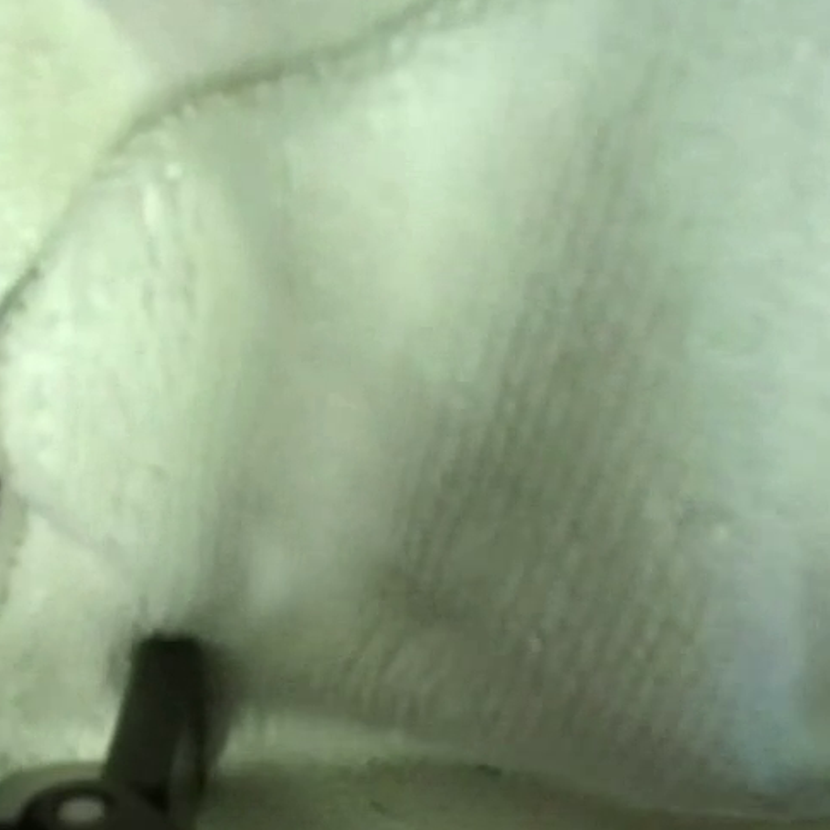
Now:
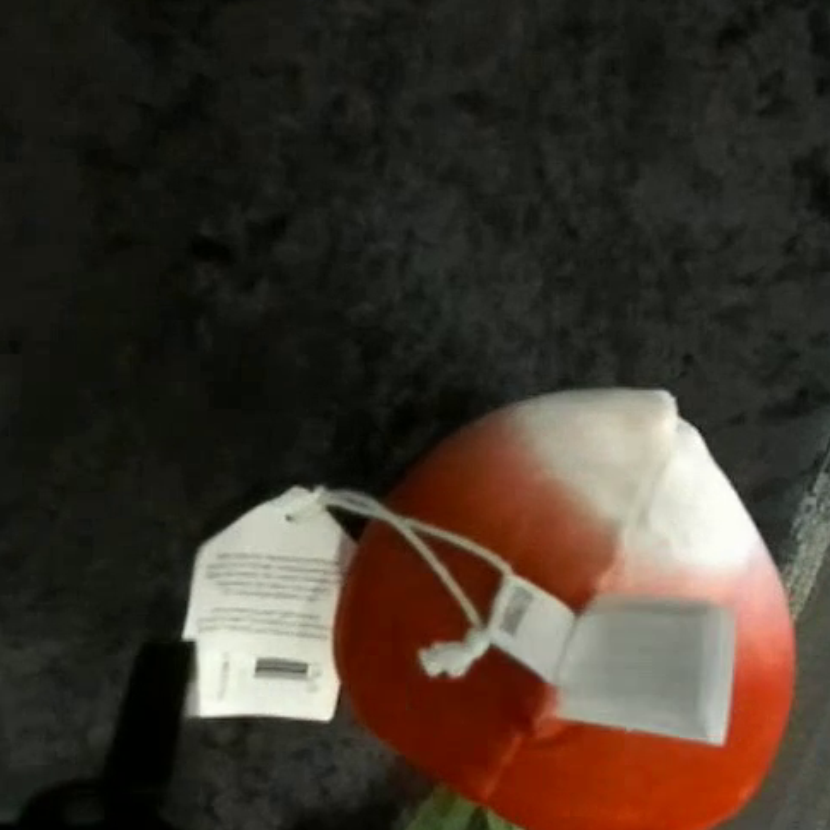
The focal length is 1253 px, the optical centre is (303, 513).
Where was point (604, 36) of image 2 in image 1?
out of view
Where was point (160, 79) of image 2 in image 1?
out of view
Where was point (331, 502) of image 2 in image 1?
out of view
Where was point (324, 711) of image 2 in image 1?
out of view
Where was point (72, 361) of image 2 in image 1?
out of view
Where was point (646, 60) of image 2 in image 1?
out of view
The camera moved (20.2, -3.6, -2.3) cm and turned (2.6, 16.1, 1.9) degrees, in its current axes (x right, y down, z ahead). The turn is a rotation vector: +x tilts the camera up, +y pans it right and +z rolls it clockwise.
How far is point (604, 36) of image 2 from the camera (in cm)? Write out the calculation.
Same point in image 1: out of view, so can't triangulate
Depth ~ 23.3 cm
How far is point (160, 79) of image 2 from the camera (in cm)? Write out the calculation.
Same point in image 1: out of view, so can't triangulate
Depth ~ 21.2 cm
